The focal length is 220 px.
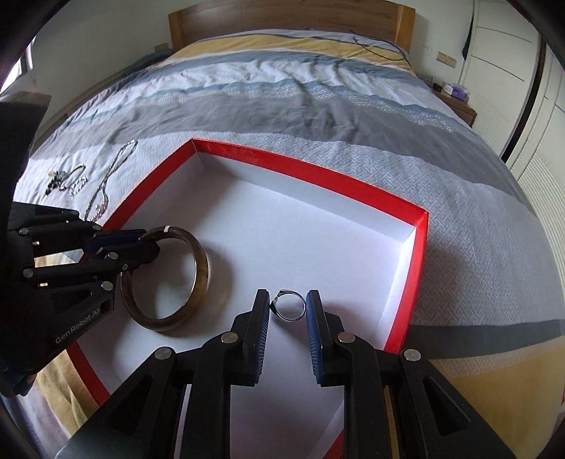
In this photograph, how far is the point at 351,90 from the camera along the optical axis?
1.156 ft

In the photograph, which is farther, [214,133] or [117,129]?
[117,129]

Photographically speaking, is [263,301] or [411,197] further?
[411,197]

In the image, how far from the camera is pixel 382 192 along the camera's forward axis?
126 mm

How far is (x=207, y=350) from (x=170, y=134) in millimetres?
297

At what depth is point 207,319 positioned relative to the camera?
124 millimetres

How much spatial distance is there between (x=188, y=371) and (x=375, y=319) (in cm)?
10.7

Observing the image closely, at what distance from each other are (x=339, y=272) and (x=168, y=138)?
10.75 inches

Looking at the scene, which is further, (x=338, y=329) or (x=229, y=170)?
(x=229, y=170)

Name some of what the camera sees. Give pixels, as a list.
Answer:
- small silver ring (290, 305)

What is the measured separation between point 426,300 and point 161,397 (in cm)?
15.2

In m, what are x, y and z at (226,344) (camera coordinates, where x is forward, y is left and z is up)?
(0.071, 0.022, -0.038)

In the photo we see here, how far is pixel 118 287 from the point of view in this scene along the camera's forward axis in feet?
0.436

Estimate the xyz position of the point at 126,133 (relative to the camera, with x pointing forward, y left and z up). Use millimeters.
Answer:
(282, 296, 198)

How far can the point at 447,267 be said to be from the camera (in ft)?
0.434

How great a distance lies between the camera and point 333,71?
1.574ft

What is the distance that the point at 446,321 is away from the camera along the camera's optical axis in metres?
0.111

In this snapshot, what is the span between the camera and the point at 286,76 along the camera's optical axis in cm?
40.0
